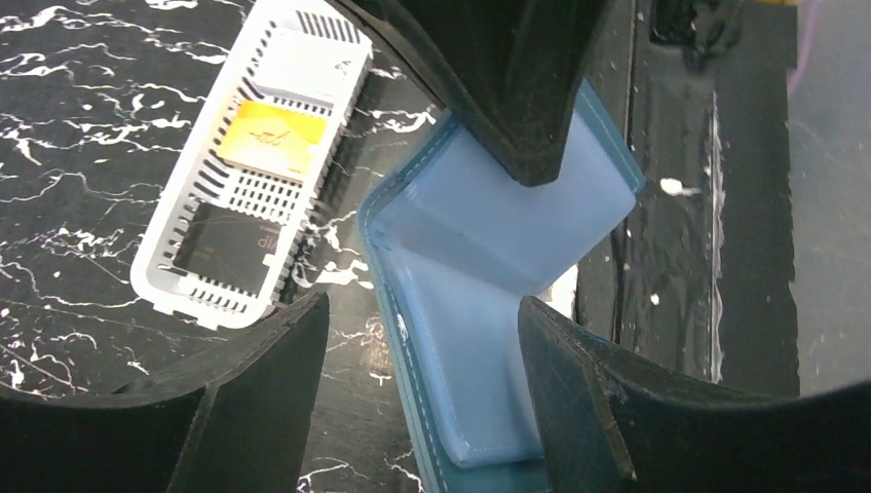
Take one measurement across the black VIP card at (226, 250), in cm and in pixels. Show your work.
Real size ≈ 5.4 cm
Opposite edges: (216, 280), (239, 213)
Size in pixels = √((239 − 216)² + (280 − 213)²) = 71 px
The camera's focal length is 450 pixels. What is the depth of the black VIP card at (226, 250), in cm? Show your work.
Depth = focal length × real size ÷ size in pixels = 450 × 5.4 ÷ 71 = 34.2 cm
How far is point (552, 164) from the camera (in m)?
0.132
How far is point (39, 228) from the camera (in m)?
0.373
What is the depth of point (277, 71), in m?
0.372
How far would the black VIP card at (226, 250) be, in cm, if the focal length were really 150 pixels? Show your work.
Depth = focal length × real size ÷ size in pixels = 150 × 5.4 ÷ 71 = 11.4 cm
